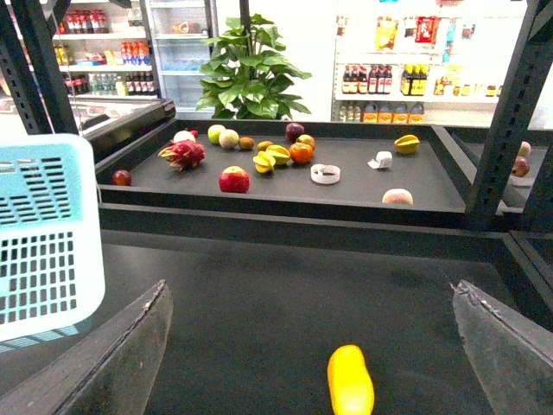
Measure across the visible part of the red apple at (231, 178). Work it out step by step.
True size: about 9.1 cm
Edges: (220, 178), (249, 180)
Apparent size = sqrt((249 - 220)^2 + (180 - 178)^2) = 29 px
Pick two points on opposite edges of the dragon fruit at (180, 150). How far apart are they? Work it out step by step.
True size: about 12.0 cm
Edges: (171, 143), (197, 164)
Apparent size = sqrt((197 - 171)^2 + (164 - 143)^2) = 33 px
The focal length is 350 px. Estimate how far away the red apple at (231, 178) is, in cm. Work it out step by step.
Depth = focal length * true size / apparent size = 350 * 9.1 / 29 = 109.8 cm
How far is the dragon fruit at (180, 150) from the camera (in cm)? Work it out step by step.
Depth = focal length * true size / apparent size = 350 * 12.0 / 33 = 127.3 cm
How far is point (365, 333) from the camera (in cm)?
62.0
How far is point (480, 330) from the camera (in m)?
0.09
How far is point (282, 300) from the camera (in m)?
0.69
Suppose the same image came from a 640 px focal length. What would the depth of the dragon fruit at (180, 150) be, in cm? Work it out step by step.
Depth = focal length * true size / apparent size = 640 * 12.0 / 33 = 232.7 cm
